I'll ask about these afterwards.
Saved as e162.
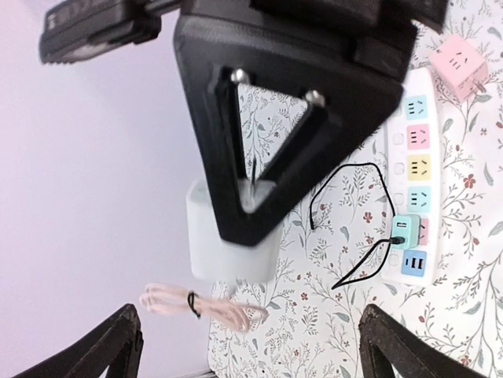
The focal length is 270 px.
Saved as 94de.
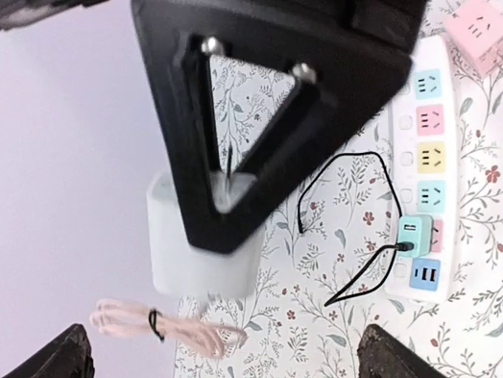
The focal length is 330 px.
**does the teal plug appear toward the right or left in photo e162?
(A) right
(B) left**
(A)

